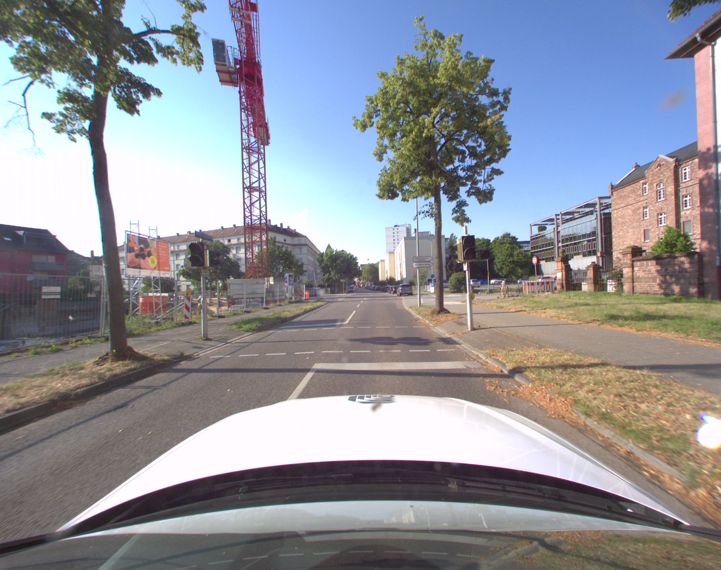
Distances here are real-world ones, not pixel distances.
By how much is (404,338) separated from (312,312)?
1198cm

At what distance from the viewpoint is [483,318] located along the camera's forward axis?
10.6 metres

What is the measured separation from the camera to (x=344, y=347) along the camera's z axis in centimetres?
735

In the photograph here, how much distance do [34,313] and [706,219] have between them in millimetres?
63486

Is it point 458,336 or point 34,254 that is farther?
point 34,254

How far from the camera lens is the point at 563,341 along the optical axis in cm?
621

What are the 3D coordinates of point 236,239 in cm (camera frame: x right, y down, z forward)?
(-3227, -1172, 7528)

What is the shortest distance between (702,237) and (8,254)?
75.1 metres

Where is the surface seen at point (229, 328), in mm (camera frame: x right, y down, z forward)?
(-5186, 1717, 11450)

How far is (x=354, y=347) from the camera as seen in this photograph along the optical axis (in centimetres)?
724

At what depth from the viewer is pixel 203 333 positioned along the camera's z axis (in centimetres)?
927

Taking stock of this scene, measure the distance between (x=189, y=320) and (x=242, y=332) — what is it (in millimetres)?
4113

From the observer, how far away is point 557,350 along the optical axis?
213 inches

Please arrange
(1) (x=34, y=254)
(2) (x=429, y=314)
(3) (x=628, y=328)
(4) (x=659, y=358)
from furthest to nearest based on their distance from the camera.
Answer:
(1) (x=34, y=254) → (2) (x=429, y=314) → (3) (x=628, y=328) → (4) (x=659, y=358)

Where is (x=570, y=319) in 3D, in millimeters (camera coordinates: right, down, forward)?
(6804, 1110, 9037)

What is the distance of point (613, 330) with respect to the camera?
6925 mm

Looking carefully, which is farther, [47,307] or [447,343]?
[47,307]

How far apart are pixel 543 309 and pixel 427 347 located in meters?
7.58

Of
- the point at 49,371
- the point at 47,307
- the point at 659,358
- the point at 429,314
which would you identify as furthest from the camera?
the point at 47,307

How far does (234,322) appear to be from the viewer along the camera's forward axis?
12762 millimetres

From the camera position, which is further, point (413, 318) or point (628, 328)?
point (413, 318)

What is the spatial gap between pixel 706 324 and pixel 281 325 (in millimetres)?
13511

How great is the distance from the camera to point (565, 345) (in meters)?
5.91
